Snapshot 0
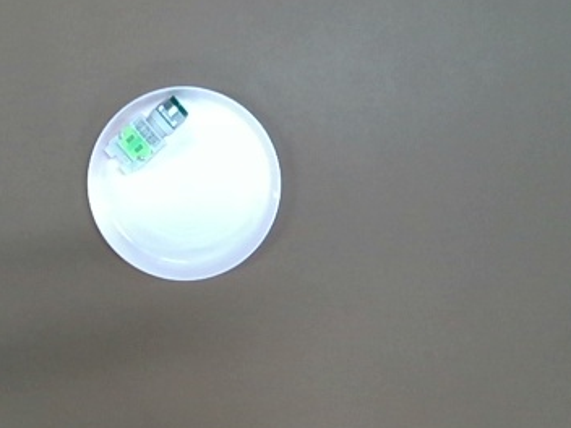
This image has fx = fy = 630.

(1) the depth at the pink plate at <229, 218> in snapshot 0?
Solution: About 617 millimetres.
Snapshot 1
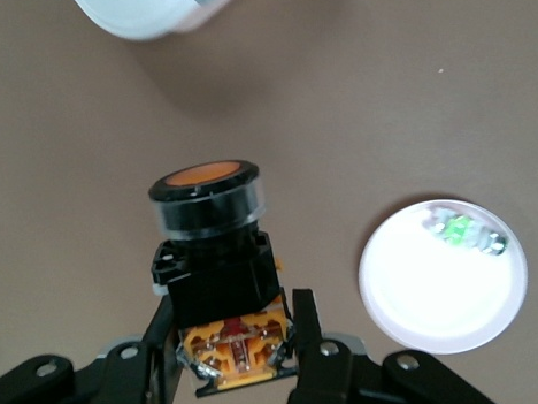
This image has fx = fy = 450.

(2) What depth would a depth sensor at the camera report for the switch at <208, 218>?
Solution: About 125 millimetres.
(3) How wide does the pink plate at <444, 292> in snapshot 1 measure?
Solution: About 190 millimetres.
